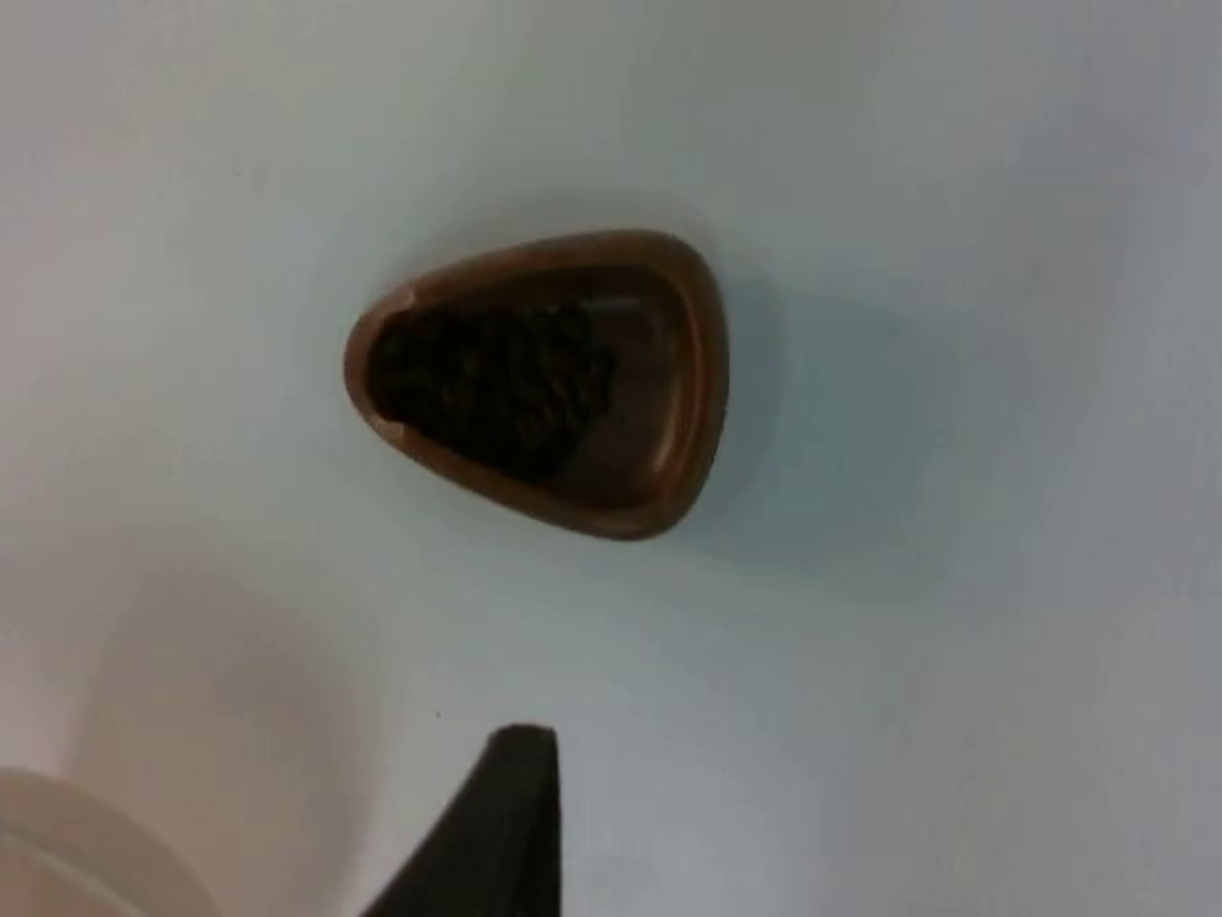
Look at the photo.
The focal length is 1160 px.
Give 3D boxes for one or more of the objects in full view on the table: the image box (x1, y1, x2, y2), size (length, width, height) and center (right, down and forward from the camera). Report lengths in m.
1. brown wooden bowl: [344, 231, 727, 539]; [0.093, 0.073, 0.027]; [-0.019, -0.016, 0.294] m

